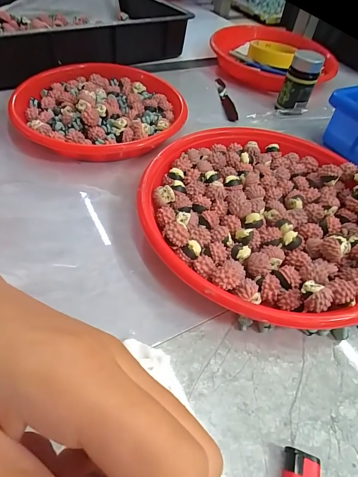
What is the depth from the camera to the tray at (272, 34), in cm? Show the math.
Opposite edges: (210, 47), (338, 63)
Real size parallel to the image plane ~ 23.5 cm
Apparent size = sqrt((338 - 210)**2 + (63 - 47)**2) = 129 px
Focal length ~ 300 px
Distance = focal length * real size / apparent size = 300 * 23.5 / 129 = 54.7 cm
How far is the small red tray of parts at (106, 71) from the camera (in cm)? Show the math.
Opposite edges: (6, 111), (187, 111)
Real size parallel to the image plane ~ 21.5 cm
Apparent size = 187 - 6 = 181 px
Distance = focal length * real size / apparent size = 300 * 21.5 / 181 = 35.6 cm
